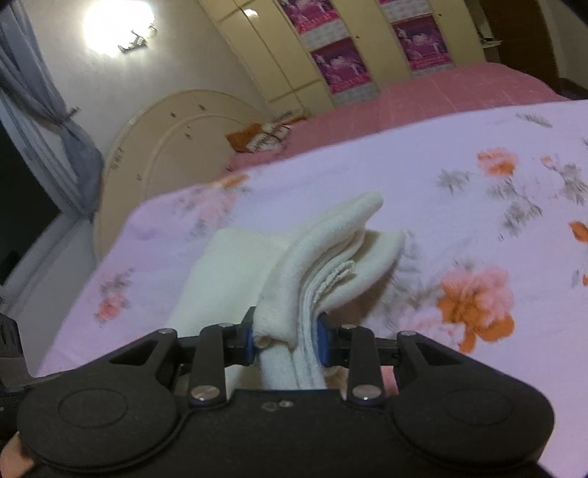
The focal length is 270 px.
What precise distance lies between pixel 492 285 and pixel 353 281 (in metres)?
0.108

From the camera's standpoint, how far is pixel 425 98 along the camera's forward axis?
109.6cm

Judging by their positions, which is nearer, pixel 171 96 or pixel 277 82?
pixel 171 96

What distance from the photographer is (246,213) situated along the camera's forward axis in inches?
15.84

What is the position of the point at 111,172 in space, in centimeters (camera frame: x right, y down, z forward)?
(-78.6, -34.5, 99.0)

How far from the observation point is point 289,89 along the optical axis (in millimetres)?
2181

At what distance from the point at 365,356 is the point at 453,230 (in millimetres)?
184

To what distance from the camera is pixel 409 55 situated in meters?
1.663

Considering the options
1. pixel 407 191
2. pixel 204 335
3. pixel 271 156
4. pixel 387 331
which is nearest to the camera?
pixel 204 335

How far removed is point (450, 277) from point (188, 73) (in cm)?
200.4

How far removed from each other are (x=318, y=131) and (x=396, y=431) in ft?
5.650

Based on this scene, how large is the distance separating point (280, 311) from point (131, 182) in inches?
49.26

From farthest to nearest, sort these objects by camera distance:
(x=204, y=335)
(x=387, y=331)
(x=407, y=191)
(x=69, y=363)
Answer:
(x=69, y=363) → (x=407, y=191) → (x=387, y=331) → (x=204, y=335)

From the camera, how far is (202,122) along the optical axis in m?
1.519

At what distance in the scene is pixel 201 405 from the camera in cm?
5.2

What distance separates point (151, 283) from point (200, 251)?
104mm

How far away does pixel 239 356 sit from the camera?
0.311 ft

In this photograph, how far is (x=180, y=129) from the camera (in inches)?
53.63

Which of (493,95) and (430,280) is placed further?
(493,95)

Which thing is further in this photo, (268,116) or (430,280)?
(268,116)

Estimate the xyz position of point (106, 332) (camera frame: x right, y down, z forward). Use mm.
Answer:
(-298, 134, 359)

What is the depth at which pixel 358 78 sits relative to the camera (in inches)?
77.09

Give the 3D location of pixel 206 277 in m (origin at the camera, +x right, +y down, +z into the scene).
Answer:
(-0.058, 0.019, 0.186)
